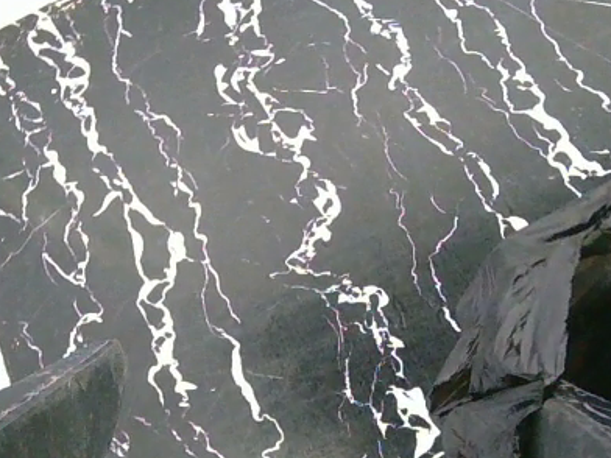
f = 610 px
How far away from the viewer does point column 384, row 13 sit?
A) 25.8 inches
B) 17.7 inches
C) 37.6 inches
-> B)
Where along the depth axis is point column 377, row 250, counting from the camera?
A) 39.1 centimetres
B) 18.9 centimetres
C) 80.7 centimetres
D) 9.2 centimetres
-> A)
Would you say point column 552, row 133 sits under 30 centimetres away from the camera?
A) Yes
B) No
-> B)
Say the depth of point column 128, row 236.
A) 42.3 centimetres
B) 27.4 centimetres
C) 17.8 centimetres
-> A)
